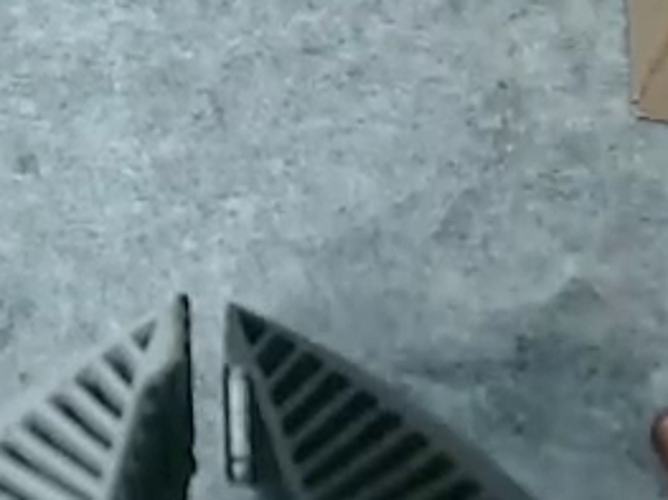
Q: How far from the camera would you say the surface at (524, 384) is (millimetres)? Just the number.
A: 200
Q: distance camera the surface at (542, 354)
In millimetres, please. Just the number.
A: 203
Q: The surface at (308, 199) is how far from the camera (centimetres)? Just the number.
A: 21.6
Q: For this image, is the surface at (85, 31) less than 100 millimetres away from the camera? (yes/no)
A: No
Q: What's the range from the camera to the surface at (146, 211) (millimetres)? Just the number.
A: 212
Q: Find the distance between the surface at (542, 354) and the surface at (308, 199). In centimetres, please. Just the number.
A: 5.1
